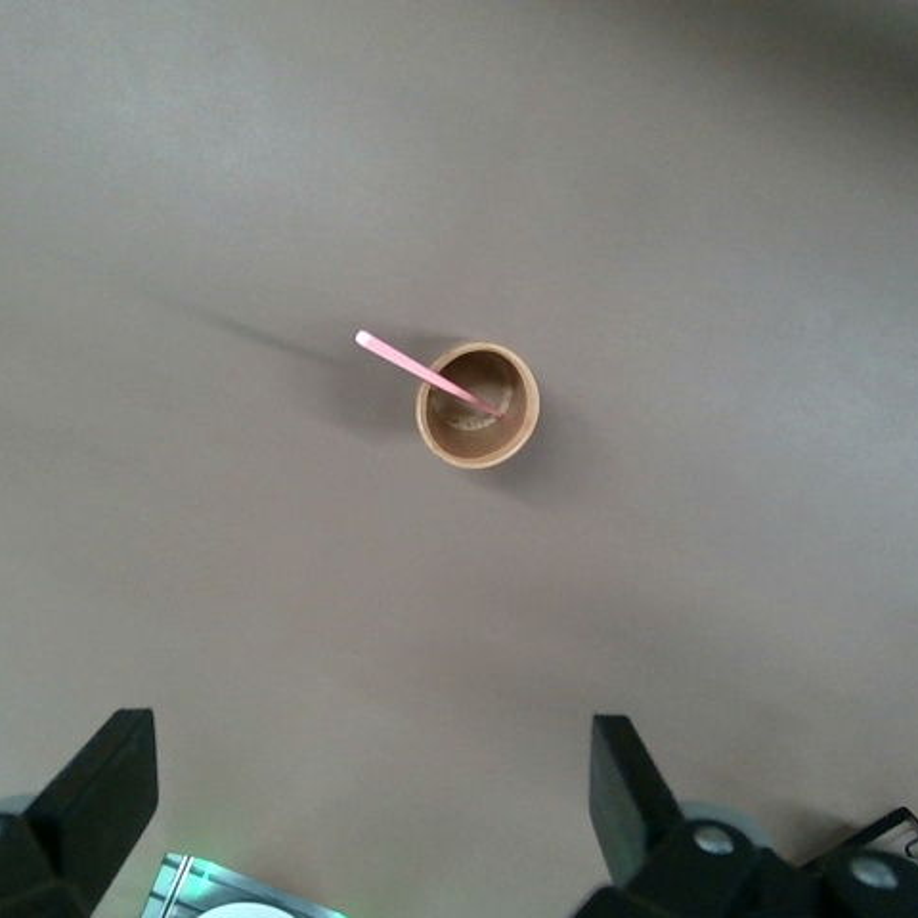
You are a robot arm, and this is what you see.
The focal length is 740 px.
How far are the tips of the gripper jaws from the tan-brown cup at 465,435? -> 42.9cm
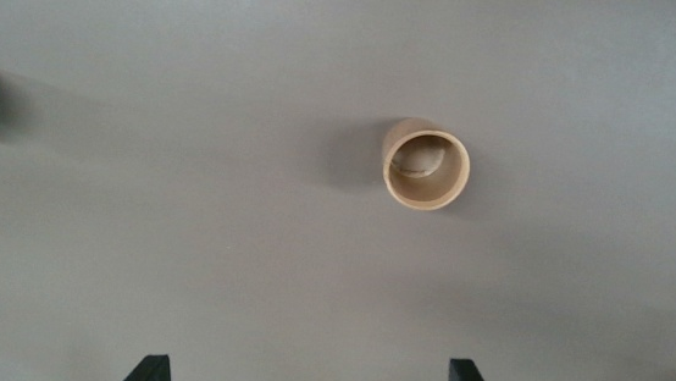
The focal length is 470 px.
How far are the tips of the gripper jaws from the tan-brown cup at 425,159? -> 42.8cm
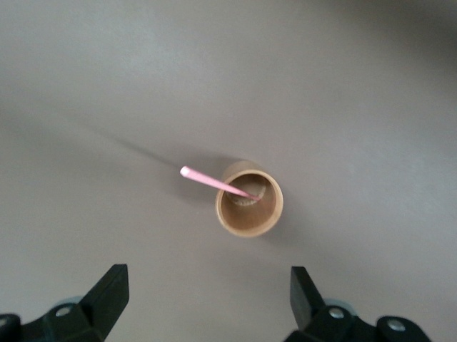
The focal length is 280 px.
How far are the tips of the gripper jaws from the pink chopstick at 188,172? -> 10.4cm
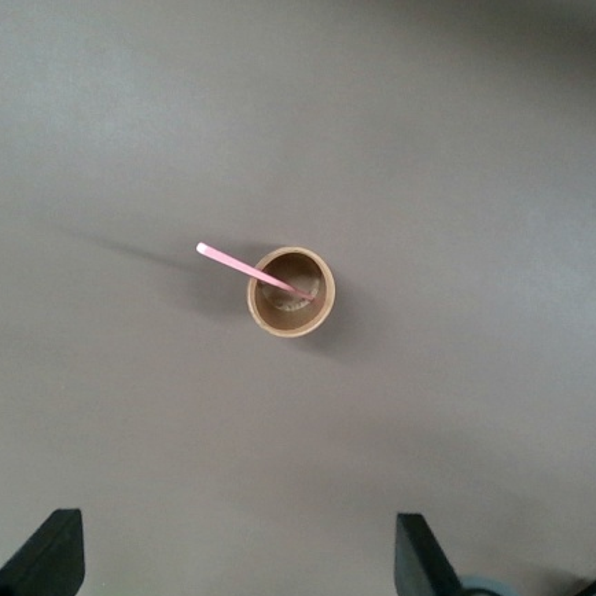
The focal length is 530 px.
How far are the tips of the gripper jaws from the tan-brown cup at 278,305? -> 44.2cm
